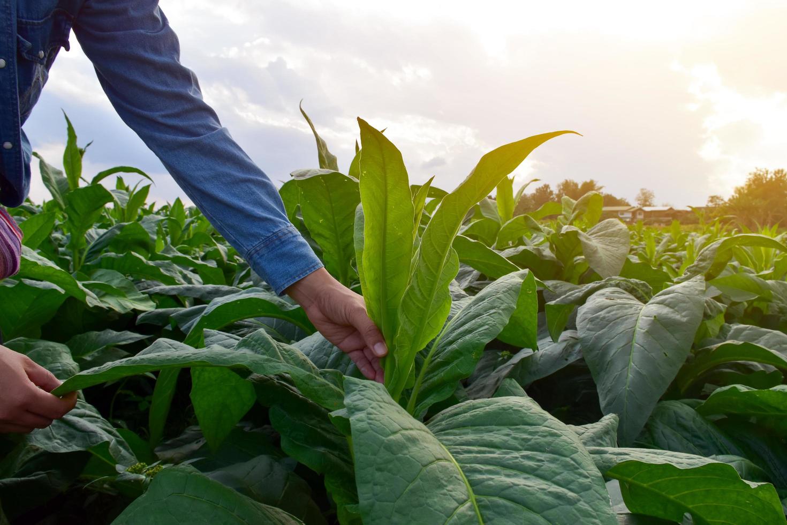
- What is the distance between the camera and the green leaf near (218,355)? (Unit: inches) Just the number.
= 35.1
